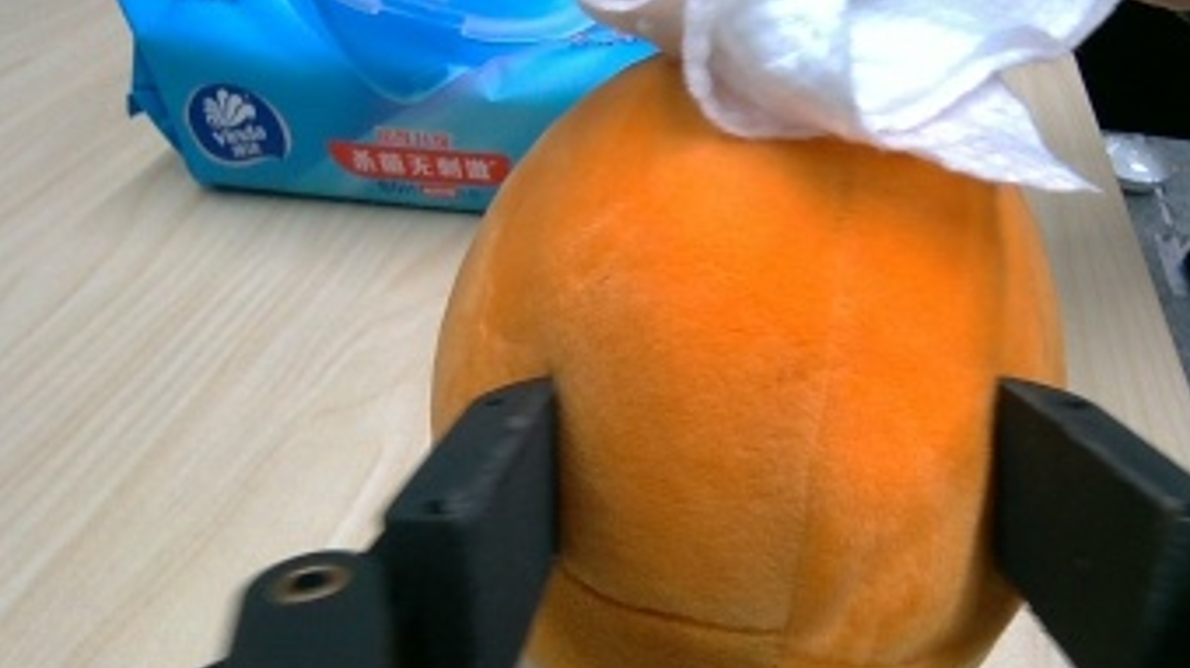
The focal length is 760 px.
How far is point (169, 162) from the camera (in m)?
0.292
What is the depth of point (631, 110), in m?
0.099
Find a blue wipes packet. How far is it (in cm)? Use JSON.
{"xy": [344, 78], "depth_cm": 23.9}
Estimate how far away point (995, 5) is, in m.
0.105
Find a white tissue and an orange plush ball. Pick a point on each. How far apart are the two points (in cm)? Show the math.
White tissue: pixel (901, 68), depth ≈ 9.1 cm
Orange plush ball: pixel (775, 302), depth ≈ 8.4 cm
Difference across the image ≈ 3.3 cm
Depth difference = 9.1 − 8.4 = 0.7 cm
Distance = √(difference across the image² + depth difference²) = √(3.3² + 0.7²) = 3.4 cm
